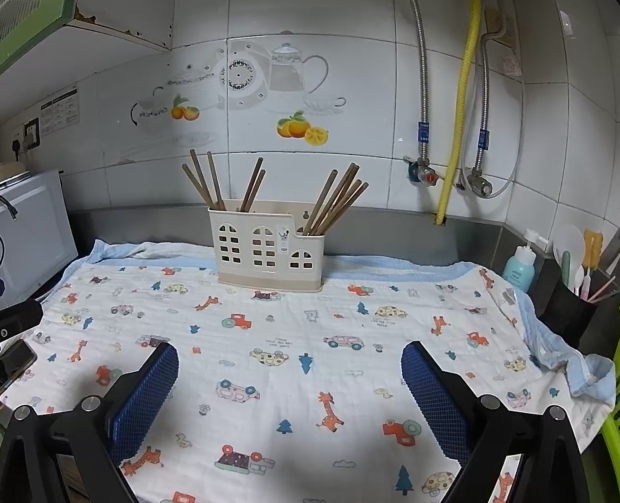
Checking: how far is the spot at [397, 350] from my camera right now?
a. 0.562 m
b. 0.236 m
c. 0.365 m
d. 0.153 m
c
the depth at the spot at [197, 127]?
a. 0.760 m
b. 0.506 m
b
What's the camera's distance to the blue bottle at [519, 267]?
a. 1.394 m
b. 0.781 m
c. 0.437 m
c
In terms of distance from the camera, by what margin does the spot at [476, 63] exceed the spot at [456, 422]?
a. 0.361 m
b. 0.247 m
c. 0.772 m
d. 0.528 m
a
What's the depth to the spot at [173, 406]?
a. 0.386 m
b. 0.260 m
b
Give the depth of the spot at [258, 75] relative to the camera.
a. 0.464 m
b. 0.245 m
a
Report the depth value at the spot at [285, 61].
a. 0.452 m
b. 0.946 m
a
